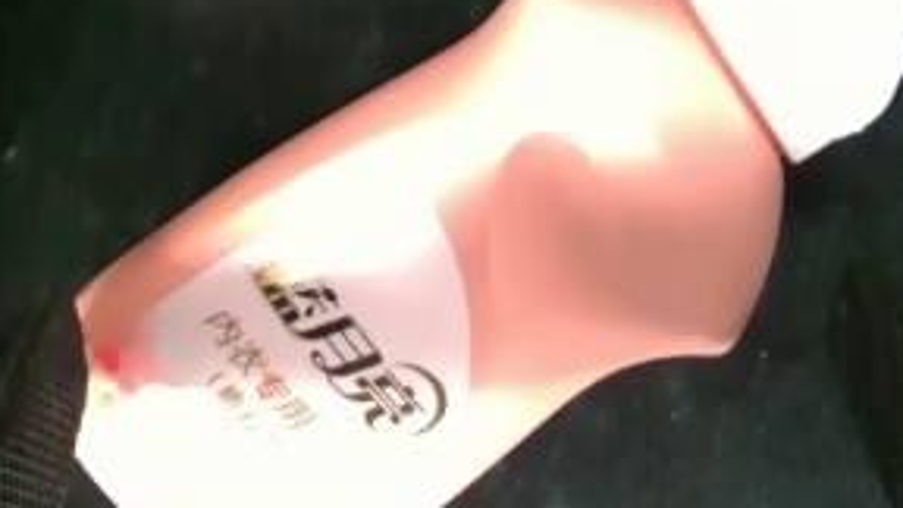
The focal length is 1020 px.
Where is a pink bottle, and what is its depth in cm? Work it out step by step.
Pixel: (496, 239)
Edges: (408, 72), (618, 369)
Size in the image = √((618 - 408)² + (369 - 72)²) = 364 px
Actual size ≈ 4.3 cm
Distance = focal length · actual size / size in the image = 1020 · 4.3 / 364 = 12.0 cm
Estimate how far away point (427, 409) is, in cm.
12.2
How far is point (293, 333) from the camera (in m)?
0.120
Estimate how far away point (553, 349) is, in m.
0.118
